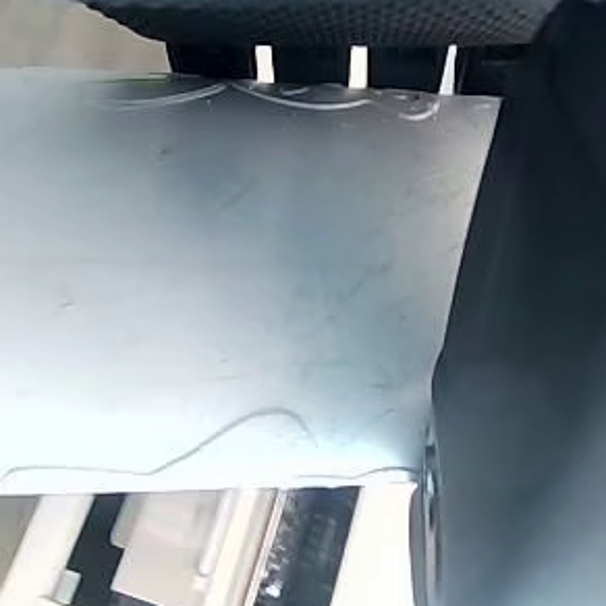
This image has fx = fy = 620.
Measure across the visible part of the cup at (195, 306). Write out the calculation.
Real size ≈ 5.7 cm
Edges: (185, 491), (209, 87)
Size in pixels = sqrt((209 - 185)^2 + (491 - 87)^2) = 405 px
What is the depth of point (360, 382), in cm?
7.8
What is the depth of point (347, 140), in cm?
8.4
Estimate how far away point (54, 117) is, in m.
0.087
